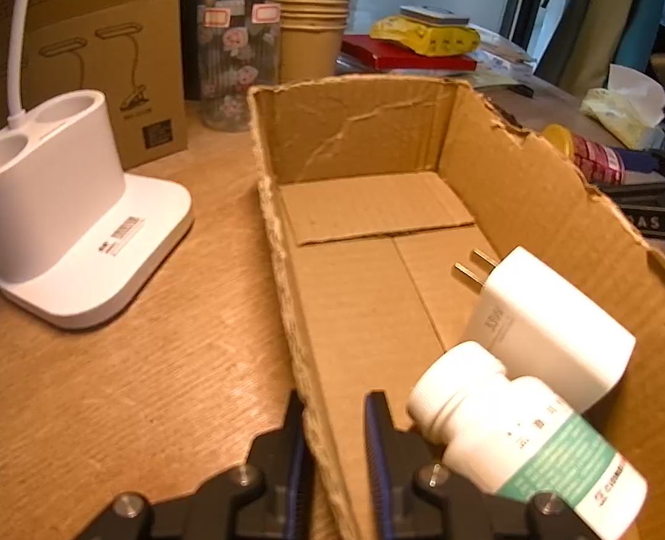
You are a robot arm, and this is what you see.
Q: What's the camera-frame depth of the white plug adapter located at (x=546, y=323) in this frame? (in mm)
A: The white plug adapter located at (x=546, y=323) sits about 106 millimeters away.
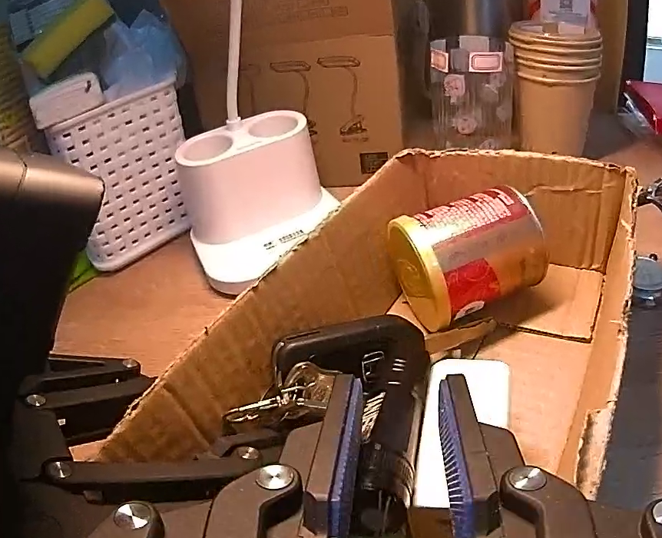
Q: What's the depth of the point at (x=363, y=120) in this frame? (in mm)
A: The point at (x=363, y=120) sits about 336 millimeters away.
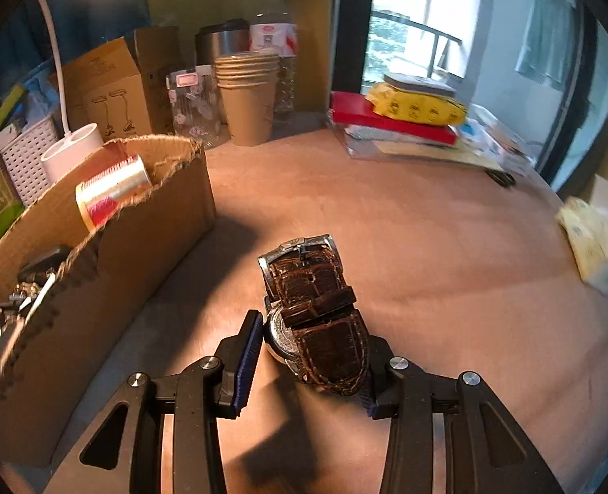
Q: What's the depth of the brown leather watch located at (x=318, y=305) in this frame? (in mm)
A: The brown leather watch located at (x=318, y=305) sits about 89 millimeters away.
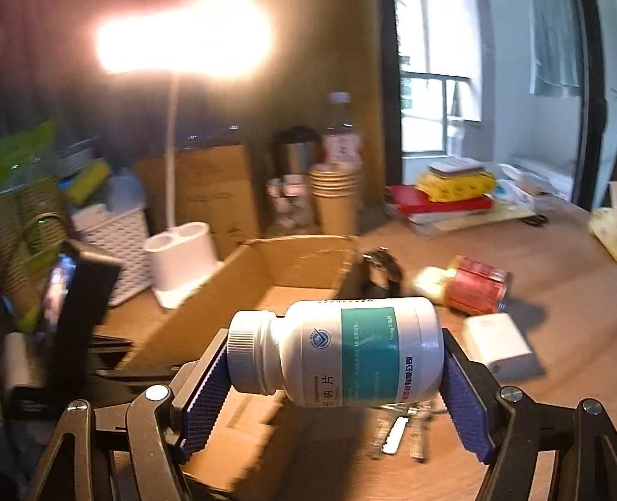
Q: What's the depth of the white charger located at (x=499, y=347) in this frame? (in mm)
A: The white charger located at (x=499, y=347) sits about 207 millimeters away.
